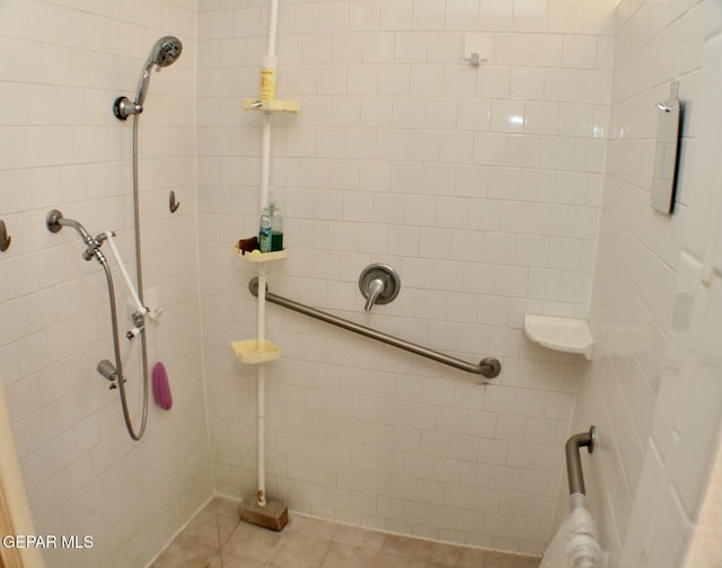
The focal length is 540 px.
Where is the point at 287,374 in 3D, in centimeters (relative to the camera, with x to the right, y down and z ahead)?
(-29, 36, 214)

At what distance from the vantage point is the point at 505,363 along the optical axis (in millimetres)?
1929

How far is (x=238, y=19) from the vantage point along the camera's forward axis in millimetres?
1909

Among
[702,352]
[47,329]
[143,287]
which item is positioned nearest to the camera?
[702,352]

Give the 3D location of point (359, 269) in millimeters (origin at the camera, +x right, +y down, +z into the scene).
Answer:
(-6, -51, 1970)

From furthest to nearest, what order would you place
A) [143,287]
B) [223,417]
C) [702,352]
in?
[223,417] > [143,287] > [702,352]

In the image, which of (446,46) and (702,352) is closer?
(702,352)

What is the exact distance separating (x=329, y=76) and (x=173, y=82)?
550 mm

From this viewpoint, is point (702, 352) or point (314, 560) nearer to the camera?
point (702, 352)

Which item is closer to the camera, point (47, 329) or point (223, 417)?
point (47, 329)

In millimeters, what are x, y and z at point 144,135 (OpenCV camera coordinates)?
(-712, -489, 1783)

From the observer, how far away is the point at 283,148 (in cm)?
195

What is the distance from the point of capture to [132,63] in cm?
170

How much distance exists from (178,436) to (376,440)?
773 millimetres

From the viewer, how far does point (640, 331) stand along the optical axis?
1.06 m

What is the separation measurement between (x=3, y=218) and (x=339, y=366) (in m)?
1.19

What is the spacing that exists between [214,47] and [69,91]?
0.64m

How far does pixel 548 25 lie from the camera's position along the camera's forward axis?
168 centimetres

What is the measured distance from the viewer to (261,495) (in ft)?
7.25

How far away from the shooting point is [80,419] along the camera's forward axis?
1633mm

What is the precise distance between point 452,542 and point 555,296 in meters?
1.06

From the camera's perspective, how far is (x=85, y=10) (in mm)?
1511

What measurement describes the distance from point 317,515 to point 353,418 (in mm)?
492
